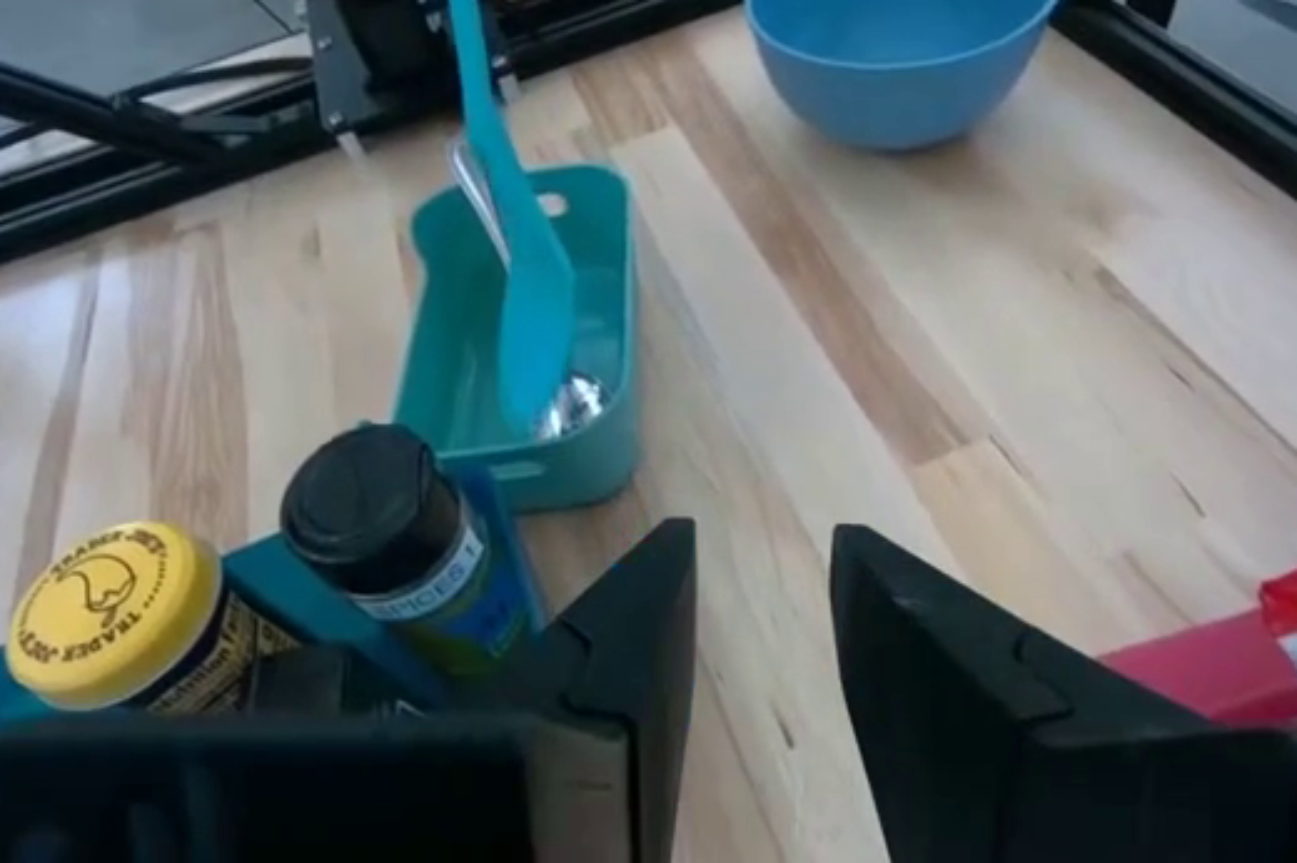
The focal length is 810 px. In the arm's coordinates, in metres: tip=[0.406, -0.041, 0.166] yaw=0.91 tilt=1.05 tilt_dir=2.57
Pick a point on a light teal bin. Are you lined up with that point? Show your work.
Light teal bin: pixel (447, 240)
Spot straight below the gripper: (823, 840)
Gap right in the picture ~ -0.146 m
Gap up in the picture ~ 0.247 m
Picture right, in the arm's axes = (cos(yaw), sin(yaw)) = (cos(0.91), sin(0.91)) = (0.614, 0.790)
Picture up, in the arm's axes = (-sin(yaw), cos(yaw)) = (-0.790, 0.614)
Move = gap right * picture right + gap up * picture up = -0.146 * (0.614, 0.790) + 0.247 * (-0.790, 0.614) = (-0.285, 0.036) m
Goal = tip + move = (0.406, -0.041) + (-0.285, 0.036) = (0.121, -0.005) m
Length of the move = sqrt((-0.285)**2 + 0.036**2) = 0.287 m
Lined up (within 0.02 m)? 0.287 >= 0.02, so no
